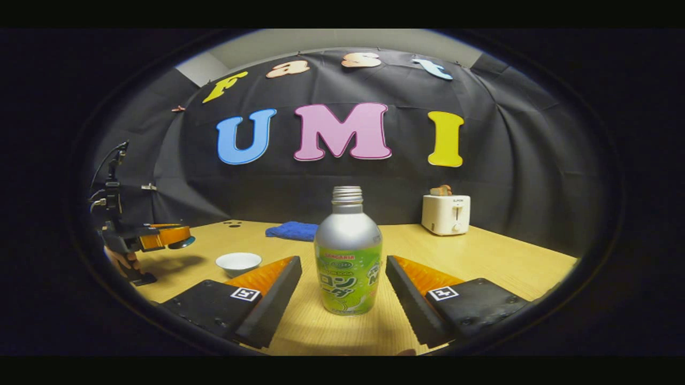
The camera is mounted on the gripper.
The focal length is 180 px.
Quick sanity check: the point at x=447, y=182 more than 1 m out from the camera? no
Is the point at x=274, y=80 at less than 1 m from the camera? yes
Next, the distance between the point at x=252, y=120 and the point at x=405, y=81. 0.681 m
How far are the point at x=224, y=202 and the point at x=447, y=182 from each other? 0.959 m
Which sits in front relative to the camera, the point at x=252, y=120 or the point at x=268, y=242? the point at x=268, y=242
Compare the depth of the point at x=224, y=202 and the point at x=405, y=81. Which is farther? the point at x=224, y=202
